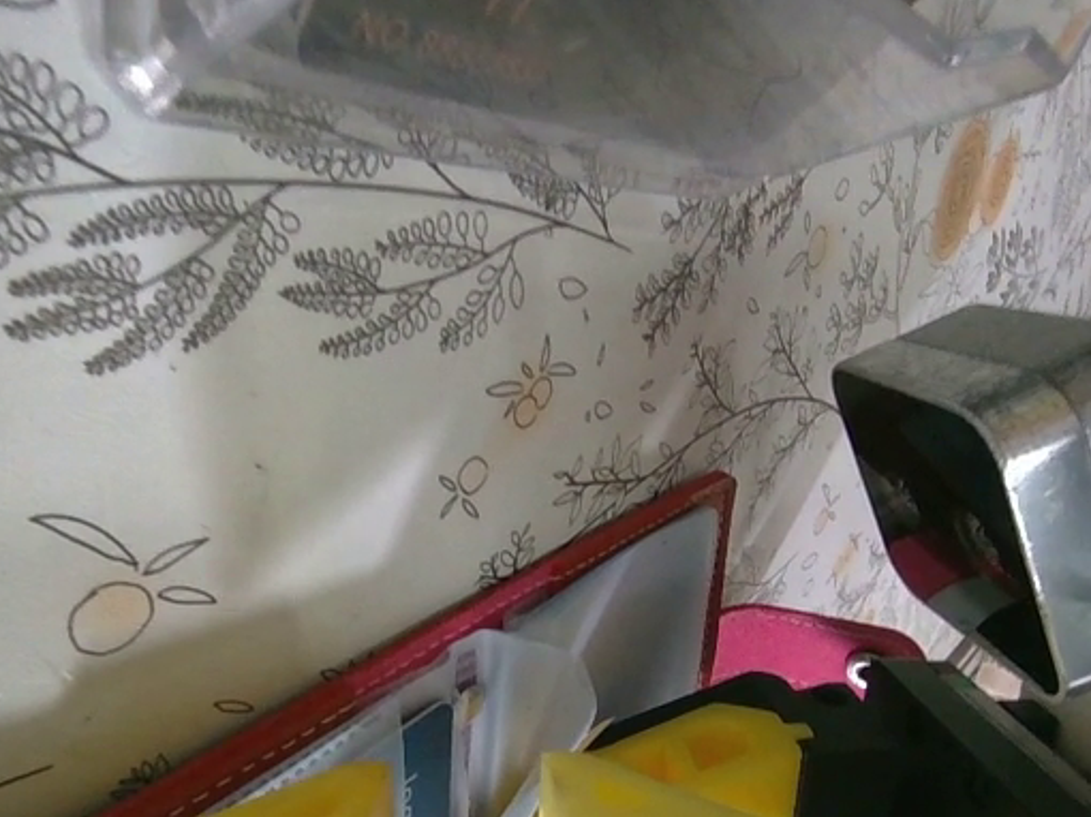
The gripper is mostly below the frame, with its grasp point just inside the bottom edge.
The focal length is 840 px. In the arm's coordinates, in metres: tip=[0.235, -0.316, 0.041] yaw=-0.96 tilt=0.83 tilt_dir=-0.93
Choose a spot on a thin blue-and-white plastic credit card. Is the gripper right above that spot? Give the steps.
Thin blue-and-white plastic credit card: pixel (428, 809)
Where the gripper would land: (345, 717)
Gap right in the image ≈ 0.013 m
Gap up in the image ≈ -0.025 m
Image right, in the arm's axes = (cos(yaw), sin(yaw)) = (cos(-0.96), sin(-0.96)) = (0.574, -0.819)
Image up, in the arm's axes = (-sin(yaw), cos(yaw)) = (0.819, 0.574)
Move = gap right * image right + gap up * image up = 0.013 * (0.574, -0.819) + (-0.025) * (0.819, 0.574) = (-0.013, -0.025) m
New position = tip + move = (0.235, -0.316) + (-0.013, -0.025) = (0.222, -0.341) m
Distance to move = sqrt((-0.013)^2 + (-0.025)^2) = 0.028 m
Lined up (within 0.02 m)? 0.028 >= 0.02, so no
